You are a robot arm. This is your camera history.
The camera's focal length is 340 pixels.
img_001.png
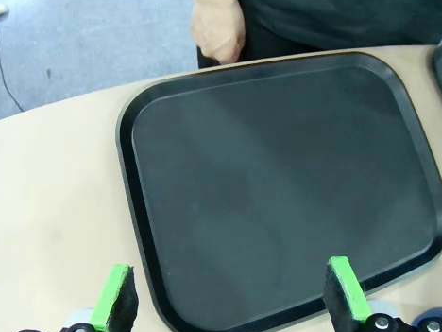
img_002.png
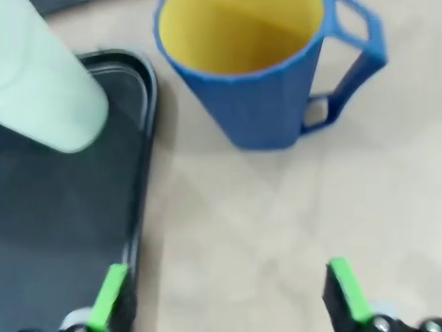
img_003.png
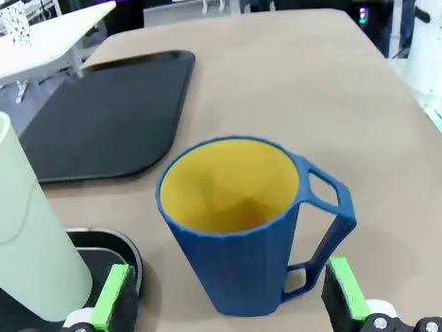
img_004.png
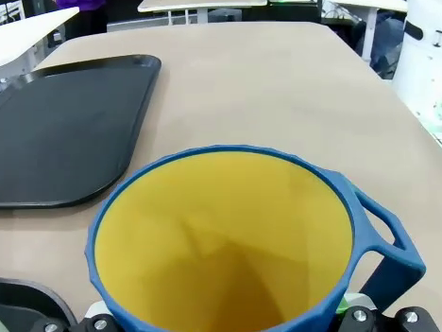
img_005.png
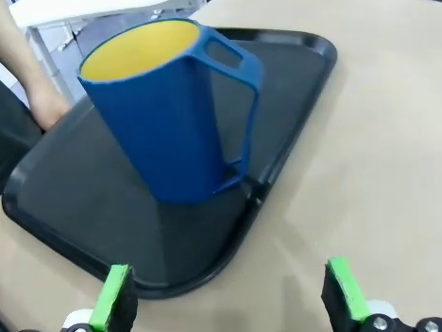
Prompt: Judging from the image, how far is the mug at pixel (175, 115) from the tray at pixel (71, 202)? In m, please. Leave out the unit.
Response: 0.153

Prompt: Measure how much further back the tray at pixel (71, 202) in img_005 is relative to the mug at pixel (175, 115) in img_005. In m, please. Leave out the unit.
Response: 0.091

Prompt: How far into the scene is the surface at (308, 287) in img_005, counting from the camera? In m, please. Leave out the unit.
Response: 0.196

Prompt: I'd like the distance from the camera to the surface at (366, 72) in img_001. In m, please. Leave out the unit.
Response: 0.396

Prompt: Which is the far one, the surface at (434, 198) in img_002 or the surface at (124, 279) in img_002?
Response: surface at (434, 198) in img_002

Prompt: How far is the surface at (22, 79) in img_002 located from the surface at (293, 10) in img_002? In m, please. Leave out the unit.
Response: 0.163

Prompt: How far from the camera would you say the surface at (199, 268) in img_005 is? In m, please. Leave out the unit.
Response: 0.217

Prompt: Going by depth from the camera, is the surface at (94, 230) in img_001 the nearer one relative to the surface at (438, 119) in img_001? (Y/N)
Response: Y

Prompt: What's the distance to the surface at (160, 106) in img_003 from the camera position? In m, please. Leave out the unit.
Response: 0.484

